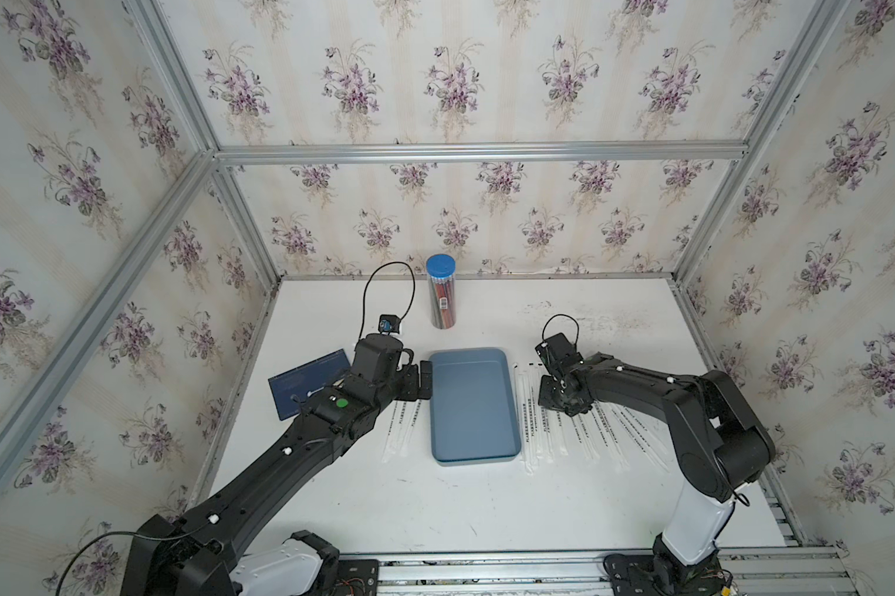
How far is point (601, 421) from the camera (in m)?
0.946
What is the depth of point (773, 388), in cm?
94.8
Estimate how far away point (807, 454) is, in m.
0.863
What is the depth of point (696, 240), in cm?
117.3
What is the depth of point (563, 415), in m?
0.960
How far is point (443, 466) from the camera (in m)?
0.886
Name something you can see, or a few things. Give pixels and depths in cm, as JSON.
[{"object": "pencil tube with blue lid", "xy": [441, 268], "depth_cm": 97.8}]
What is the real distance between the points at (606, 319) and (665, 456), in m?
0.373
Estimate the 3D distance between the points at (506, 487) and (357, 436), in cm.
41.3
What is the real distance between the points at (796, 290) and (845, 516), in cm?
43.3
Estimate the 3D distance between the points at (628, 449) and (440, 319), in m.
0.524
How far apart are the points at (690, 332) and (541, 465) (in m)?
0.569
